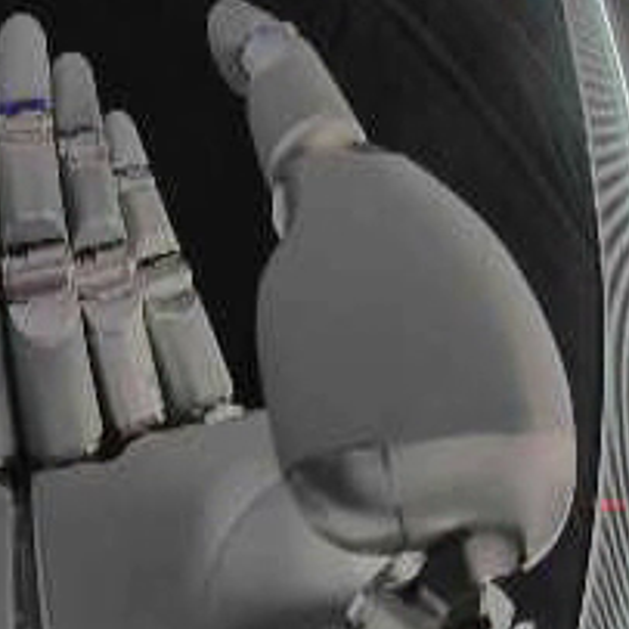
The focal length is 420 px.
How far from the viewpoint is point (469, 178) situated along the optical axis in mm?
1006

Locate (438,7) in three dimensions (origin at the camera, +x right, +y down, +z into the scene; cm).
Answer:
(38.4, -67.7, 103.1)

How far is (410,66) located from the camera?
0.907 meters

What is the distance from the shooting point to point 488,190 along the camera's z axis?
1059mm

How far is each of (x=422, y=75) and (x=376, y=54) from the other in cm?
16.7

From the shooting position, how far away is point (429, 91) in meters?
0.942

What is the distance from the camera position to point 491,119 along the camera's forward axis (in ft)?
3.699

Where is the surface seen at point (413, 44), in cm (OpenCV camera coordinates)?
(26.5, -52.0, 92.8)

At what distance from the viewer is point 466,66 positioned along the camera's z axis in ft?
3.544

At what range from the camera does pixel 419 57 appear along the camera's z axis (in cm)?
93.8

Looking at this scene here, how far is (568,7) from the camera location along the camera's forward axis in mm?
2085

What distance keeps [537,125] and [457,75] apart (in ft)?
1.782

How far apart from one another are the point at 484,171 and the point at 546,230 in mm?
393

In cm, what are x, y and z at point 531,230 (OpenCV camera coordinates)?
(67.5, -17.3, 120.4)

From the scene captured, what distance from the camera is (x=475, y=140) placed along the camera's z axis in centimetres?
104.9
